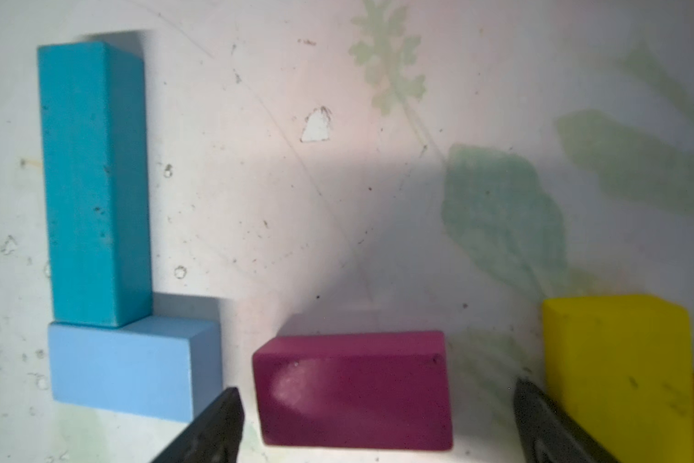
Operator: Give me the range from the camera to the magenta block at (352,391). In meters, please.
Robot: 0.090 meters
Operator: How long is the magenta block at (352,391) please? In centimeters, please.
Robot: 5.8 centimeters
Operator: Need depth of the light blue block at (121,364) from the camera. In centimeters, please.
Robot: 10.4 centimeters
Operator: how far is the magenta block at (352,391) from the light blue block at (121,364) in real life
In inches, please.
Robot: 3.1 inches
